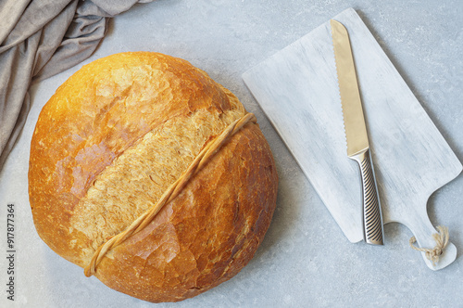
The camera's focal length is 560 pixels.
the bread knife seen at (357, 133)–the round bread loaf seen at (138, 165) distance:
0.33 meters.
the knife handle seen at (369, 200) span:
0.14 meters.
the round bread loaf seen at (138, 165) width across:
0.33 meters.
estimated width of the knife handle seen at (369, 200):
0.02 meters.
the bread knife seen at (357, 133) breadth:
0.03 meters.
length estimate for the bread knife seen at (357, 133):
0.33 meters.
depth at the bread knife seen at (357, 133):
0.83 meters.
